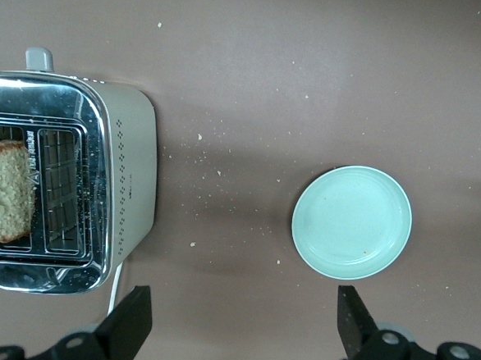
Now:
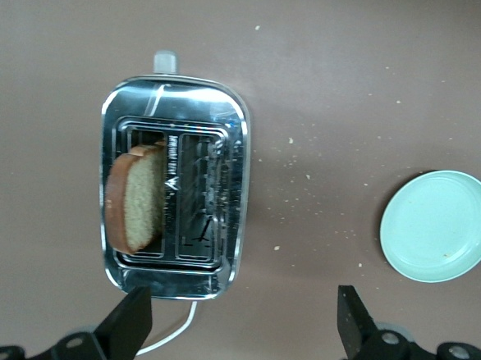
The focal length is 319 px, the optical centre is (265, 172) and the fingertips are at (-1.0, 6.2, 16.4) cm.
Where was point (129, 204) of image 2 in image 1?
out of view
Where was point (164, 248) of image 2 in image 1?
[32, 241]
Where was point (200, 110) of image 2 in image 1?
[53, 105]
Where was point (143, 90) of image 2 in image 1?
out of view
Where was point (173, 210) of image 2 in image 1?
[37, 204]
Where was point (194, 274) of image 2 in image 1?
[64, 267]
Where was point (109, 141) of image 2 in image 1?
out of view
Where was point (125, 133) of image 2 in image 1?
out of view
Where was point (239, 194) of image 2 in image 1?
[102, 188]
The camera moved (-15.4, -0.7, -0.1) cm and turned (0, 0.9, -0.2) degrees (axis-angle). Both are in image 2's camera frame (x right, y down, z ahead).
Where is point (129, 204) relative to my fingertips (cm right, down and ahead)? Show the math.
Match in image 1: out of view, so can't triangulate
Depth by eye ≈ 29.8 cm
Right of the camera = (x − centre x) × depth / focal length = (129 − 265) × 29.8 / 319 = -12.7 cm
Down from the camera = (y − centre y) × depth / focal length = (204 − 172) × 29.8 / 319 = 3.0 cm
From the fingertips = (right, down, depth) − fingertips = (-12.7, 3.0, 29.8) − (-1.0, 6.2, 16.4) = (-11.7, -3.2, 13.4) cm
Between the fingers? no
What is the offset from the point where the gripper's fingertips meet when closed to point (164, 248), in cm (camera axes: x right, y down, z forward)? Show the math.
Match in image 1: (32, 241)
Lens distortion: small
With the camera's turn undone = (32, 241) rotated by (0, -0.9, 0.2) degrees = (24, 241)
Shift in x = 24 − 164 = -140 px
Pixels from centre = 24 − 265 = -241 px
Depth = (focal length × move right − pixels from centre × move ahead) / shift = (319 × (-15.4) − (-241) × (-0.1)) / (-140) = (-4912.6 − 24.1) / (-140) = -4936.7 / (-140) = 35.3 cm
Right of the camera = (x − centre x) × depth / focal length = (164 − 265) × 35.3 / 319 = -11.2 cm
Down from the camera = (y − centre y) × depth / focal length = (248 − 172) × 35.3 / 319 = 8.4 cm
From the fingertips = (right, down, depth) − fingertips = (-11.2, 8.4, 35.3) − (-1.0, 6.2, 16.4) = (-10.2, 2.2, 18.9) cm
Between the fingers? no
